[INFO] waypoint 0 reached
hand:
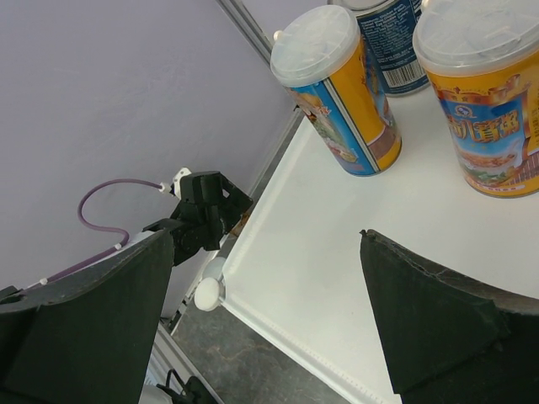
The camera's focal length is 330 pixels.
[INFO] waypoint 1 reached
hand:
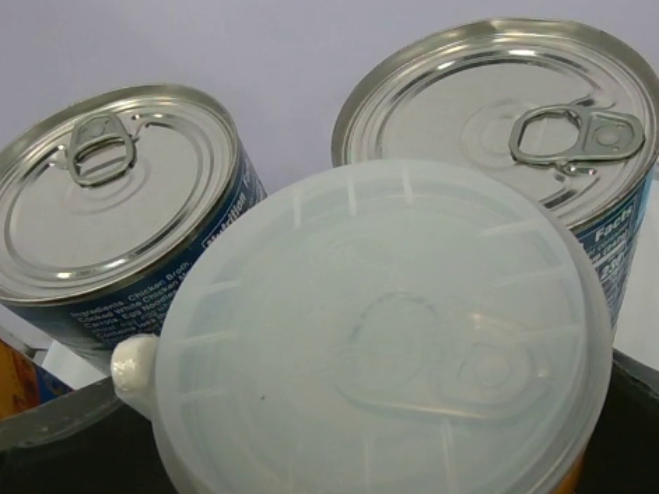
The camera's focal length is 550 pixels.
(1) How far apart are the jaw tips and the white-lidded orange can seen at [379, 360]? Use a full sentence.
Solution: From the fingertips, the distance to the white-lidded orange can seen at [379, 360] comes to 7.1 centimeters.
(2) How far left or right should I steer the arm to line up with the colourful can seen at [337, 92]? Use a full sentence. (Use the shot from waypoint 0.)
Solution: The horizontal offset in the image from the tool tip to the colourful can seen at [337, 92] is 5.0 centimeters to the right.
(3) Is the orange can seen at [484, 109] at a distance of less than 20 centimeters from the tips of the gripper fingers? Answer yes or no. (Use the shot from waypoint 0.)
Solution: yes
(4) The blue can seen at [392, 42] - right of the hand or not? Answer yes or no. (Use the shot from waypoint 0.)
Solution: yes
